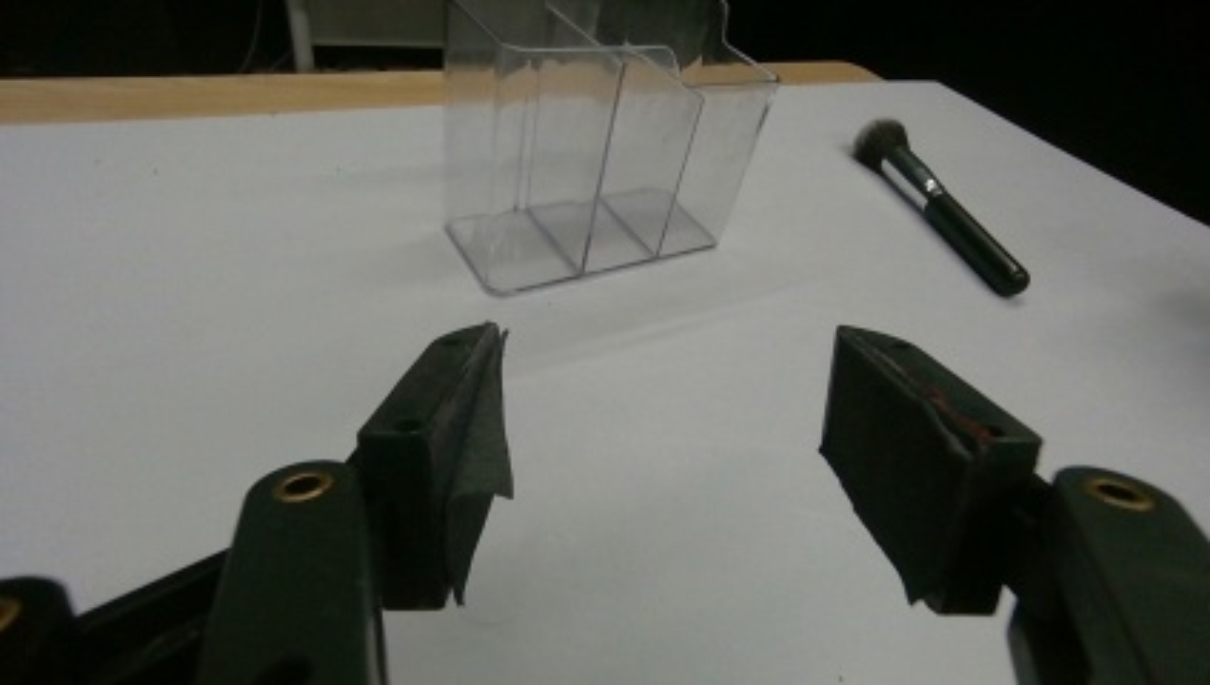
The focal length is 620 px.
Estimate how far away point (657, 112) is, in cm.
23.2
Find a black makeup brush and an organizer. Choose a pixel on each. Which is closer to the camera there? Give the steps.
Black makeup brush: pixel (880, 146), depth ~ 40.6 cm
Organizer: pixel (606, 101), depth ~ 21.7 cm
Depths: 21.7 < 40.6
Closer: organizer
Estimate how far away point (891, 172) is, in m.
0.399
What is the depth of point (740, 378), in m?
0.250
